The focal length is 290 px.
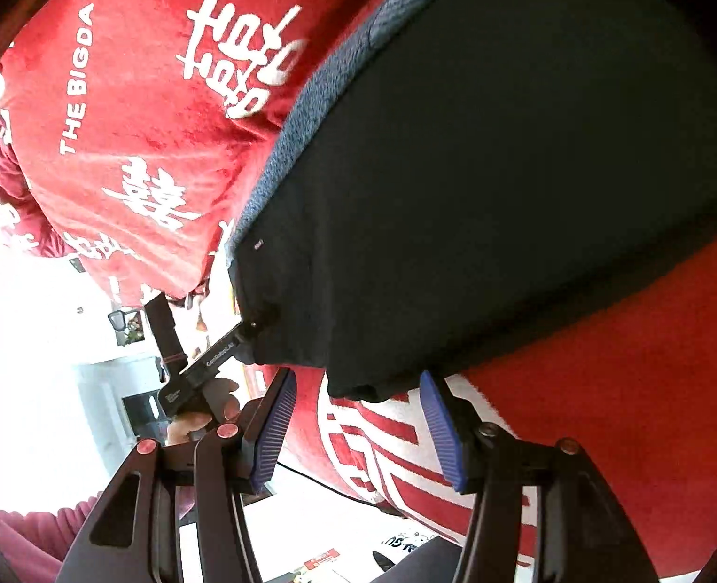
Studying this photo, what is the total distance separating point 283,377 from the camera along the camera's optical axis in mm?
109

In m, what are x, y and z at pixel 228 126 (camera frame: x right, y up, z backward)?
(-0.165, 0.212, -0.299)

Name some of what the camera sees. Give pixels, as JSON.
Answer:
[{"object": "pants", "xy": [360, 385]}]

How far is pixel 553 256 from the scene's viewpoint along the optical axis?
83 millimetres

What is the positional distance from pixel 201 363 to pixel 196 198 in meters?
0.316

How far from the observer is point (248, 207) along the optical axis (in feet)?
0.971

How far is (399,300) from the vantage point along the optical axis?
14.4 cm

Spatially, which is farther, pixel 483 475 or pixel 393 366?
pixel 393 366

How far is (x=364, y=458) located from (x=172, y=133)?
1.483ft

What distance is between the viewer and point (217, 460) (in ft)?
0.205

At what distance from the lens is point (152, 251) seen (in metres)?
0.602

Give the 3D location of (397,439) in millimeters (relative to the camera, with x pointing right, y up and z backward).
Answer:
(26, -99, -176)

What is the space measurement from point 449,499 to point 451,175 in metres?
0.180

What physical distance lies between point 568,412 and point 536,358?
2.6 centimetres

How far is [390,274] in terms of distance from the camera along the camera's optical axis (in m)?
0.149

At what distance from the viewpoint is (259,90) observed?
240mm

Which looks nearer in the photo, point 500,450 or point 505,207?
point 500,450

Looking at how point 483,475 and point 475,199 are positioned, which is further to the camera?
point 475,199
